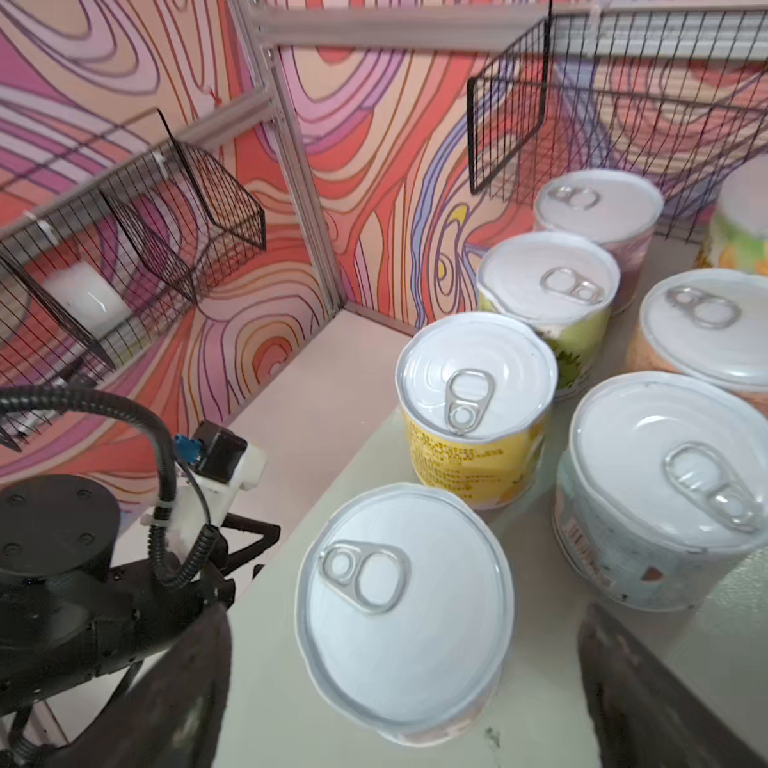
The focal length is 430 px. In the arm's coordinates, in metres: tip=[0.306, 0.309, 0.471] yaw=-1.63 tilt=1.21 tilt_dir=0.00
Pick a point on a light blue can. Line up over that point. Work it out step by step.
Light blue can: pixel (672, 491)
Going straight down, the gripper lands at: (419, 679)
Error right in the image ~ 0.094 m
Error up in the image ~ 0.051 m
Image right, in the arm's axes = (cos(yaw), sin(yaw)) = (cos(-1.63), sin(-1.63)) = (-0.059, -0.998)
Image up, in the arm's axes = (-sin(yaw), cos(yaw)) = (0.998, -0.059)
Move = error right * image right + error up * image up = 0.094 * (-0.059, -0.998) + 0.051 * (0.998, -0.059) = (0.045, -0.097) m
Goal = tip + move = (0.306, 0.309) + (0.045, -0.097) = (0.351, 0.212) m
Length of the move = sqrt(0.045**2 + (-0.097)**2) = 0.107 m
Lined up before the move (within 0.02 m)? 0.107 >= 0.02, so no
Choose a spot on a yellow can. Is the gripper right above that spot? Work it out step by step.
Yellow can: pixel (476, 412)
Going straight down, the gripper lands at: (419, 679)
Error right in the image ~ 0.029 m
Error up in the image ~ 0.093 m
Image right, in the arm's axes = (cos(yaw), sin(yaw)) = (cos(-1.63), sin(-1.63)) = (-0.059, -0.998)
Image up, in the arm's axes = (-sin(yaw), cos(yaw)) = (0.998, -0.059)
Move = error right * image right + error up * image up = 0.029 * (-0.059, -0.998) + 0.093 * (0.998, -0.059) = (0.091, -0.034) m
Goal = tip + move = (0.306, 0.309) + (0.091, -0.034) = (0.397, 0.275) m
Length of the move = sqrt(0.091**2 + (-0.034)**2) = 0.097 m
Lined up (within 0.02 m)? 0.097 >= 0.02, so no
